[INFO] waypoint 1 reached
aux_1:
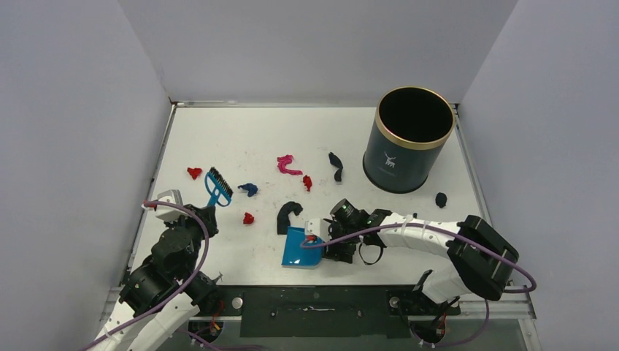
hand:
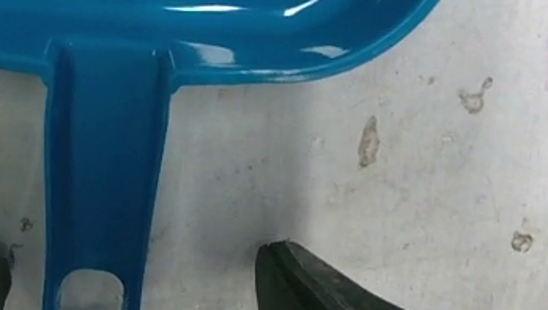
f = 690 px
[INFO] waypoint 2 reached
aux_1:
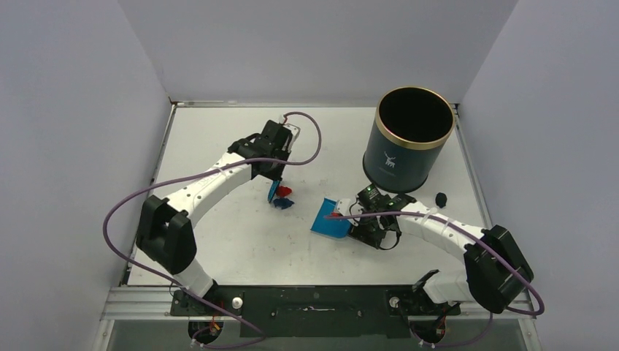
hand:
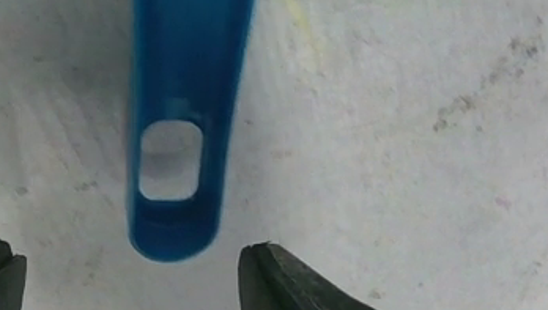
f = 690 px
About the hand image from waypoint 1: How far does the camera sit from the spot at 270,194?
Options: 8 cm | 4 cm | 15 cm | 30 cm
15 cm
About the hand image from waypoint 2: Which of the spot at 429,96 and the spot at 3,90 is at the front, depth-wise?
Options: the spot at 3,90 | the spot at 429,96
the spot at 3,90
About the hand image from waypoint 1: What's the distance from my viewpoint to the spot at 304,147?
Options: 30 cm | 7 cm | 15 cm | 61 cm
15 cm
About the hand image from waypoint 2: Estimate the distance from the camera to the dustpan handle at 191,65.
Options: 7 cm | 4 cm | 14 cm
14 cm
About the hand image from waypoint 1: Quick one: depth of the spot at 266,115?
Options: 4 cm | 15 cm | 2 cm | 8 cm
15 cm
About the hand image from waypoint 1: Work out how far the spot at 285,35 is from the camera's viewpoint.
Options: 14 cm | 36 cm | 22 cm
14 cm
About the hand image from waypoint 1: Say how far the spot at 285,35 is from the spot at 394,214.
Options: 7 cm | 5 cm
5 cm
